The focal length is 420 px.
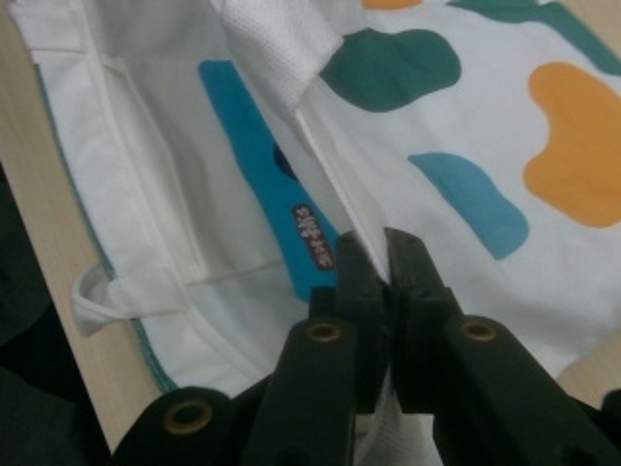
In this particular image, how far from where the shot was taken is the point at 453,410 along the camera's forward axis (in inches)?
2.64

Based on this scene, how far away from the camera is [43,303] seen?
365mm

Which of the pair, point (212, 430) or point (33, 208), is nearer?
point (212, 430)

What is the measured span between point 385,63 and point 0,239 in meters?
0.362

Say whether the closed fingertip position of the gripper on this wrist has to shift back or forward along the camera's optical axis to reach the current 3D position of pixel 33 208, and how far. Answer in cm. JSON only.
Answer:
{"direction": "forward", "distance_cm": 19.7}

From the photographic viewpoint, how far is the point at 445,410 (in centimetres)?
7.1

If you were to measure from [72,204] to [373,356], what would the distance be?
0.294m

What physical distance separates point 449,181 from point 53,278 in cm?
27.4

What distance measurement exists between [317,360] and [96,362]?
265 mm

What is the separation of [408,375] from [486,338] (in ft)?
0.058

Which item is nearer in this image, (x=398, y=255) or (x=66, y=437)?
(x=398, y=255)

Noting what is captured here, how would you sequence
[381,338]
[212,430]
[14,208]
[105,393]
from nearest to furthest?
[212,430] < [381,338] < [105,393] < [14,208]

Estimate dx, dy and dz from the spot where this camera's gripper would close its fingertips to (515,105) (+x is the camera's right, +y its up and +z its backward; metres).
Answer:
(0.131, 0.100, -0.181)

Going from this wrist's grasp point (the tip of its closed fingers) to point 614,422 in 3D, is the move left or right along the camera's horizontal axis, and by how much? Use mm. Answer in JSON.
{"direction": "right", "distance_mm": 26}

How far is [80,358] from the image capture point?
0.922ft

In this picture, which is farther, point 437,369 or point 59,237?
point 59,237

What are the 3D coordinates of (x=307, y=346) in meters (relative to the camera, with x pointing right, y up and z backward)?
(0.000, -0.018, -0.068)

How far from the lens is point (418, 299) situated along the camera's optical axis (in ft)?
0.254

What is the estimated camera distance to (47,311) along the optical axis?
0.363m

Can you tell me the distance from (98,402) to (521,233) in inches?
11.33

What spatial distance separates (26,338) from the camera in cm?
34.8

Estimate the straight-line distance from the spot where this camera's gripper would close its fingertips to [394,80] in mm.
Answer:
223

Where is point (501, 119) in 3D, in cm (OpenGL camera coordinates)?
(13.5, 8.0, -28.9)

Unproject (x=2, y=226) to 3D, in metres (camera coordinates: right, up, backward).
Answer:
(-0.275, 0.006, -0.391)

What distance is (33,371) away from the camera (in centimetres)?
33.6

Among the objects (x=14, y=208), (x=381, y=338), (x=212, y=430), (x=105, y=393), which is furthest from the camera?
(x=14, y=208)

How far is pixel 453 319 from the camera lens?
0.243 feet
